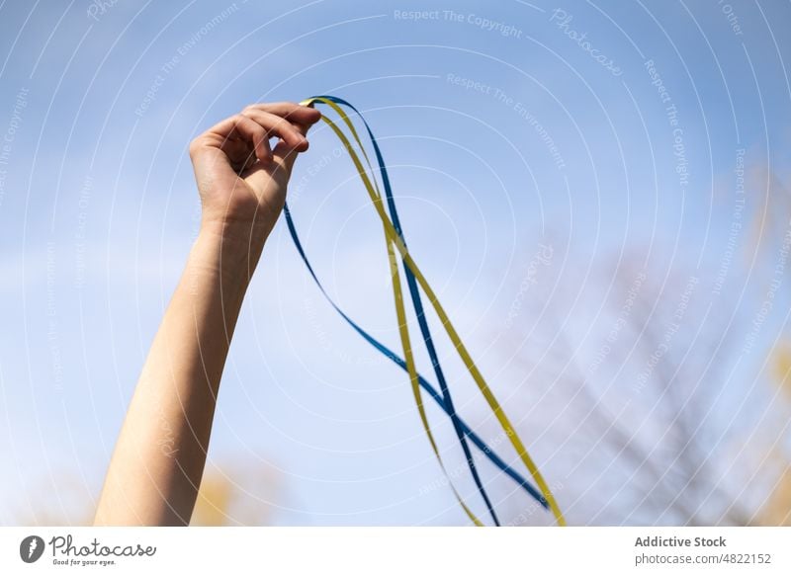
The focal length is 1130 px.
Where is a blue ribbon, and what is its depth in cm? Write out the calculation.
Position in the image: (426, 339)
Edges: (322, 96), (497, 523)
Apparent span = √((497 - 322)² + (523 - 96)²) = 461 px
True span ≈ 55.4 cm
Depth = focal length × true span / apparent span = 1130 × 55.4 / 461 = 135.8 cm
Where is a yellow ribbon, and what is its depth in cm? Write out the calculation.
Position in the image: (440, 314)
Edges: (318, 98), (559, 525)
Apparent span = √((559 - 318)² + (525 - 98)²) = 490 px
True span ≈ 59.7 cm
Depth = focal length × true span / apparent span = 1130 × 59.7 / 490 = 137.7 cm
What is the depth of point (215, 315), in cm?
86.5
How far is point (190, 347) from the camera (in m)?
0.84
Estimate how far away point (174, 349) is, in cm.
84.5
